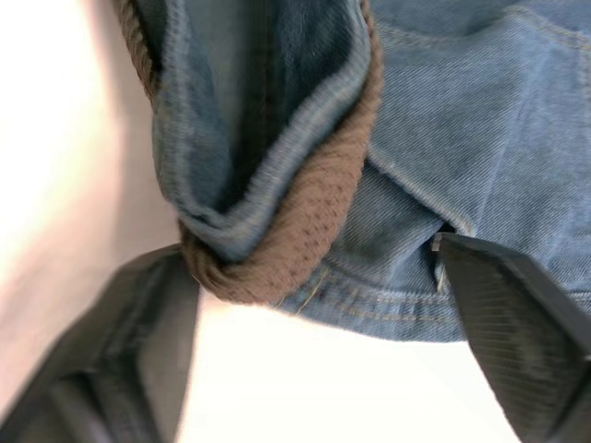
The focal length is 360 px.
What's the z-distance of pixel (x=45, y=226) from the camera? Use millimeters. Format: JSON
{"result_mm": 109}
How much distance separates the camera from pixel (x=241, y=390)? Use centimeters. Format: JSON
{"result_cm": 11.1}
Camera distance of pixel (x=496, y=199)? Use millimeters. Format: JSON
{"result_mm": 126}
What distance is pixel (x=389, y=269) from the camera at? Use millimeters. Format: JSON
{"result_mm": 112}
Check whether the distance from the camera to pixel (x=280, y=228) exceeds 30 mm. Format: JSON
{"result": true}
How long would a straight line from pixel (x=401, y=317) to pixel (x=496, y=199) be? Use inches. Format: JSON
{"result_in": 2.1}
